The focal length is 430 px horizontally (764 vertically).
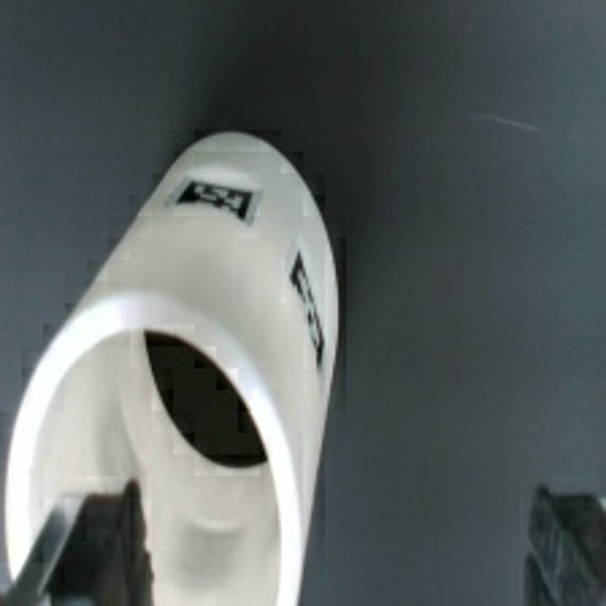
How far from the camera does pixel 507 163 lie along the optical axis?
0.586 feet

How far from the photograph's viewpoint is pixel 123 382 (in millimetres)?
161

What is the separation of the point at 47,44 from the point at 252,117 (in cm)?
8.4

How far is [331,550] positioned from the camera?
20.2cm

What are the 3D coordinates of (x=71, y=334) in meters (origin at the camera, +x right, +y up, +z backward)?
(-0.049, -0.004, -0.090)

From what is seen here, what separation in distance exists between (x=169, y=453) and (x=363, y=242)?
97 mm

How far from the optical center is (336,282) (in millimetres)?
183

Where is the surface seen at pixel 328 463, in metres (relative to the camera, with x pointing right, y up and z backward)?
(0.010, -0.043, -0.196)

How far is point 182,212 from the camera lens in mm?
118

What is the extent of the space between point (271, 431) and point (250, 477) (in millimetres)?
103

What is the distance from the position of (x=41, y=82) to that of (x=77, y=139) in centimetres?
1.8

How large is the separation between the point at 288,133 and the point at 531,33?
100 mm

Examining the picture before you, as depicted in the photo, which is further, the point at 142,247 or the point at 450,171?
the point at 450,171

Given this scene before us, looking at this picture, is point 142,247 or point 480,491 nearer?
point 142,247

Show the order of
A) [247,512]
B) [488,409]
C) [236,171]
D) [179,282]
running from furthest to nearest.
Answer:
[488,409] → [247,512] → [236,171] → [179,282]

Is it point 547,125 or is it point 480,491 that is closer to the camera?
point 547,125

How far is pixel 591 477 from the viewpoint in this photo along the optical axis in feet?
0.644

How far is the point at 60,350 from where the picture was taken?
3.54 inches

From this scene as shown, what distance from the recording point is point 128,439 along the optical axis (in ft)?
0.520

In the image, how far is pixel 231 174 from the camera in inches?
5.54

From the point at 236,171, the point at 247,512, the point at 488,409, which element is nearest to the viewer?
the point at 236,171

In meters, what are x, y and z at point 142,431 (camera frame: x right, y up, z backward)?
(-0.066, -0.030, -0.171)

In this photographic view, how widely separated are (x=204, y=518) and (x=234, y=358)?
0.088 meters
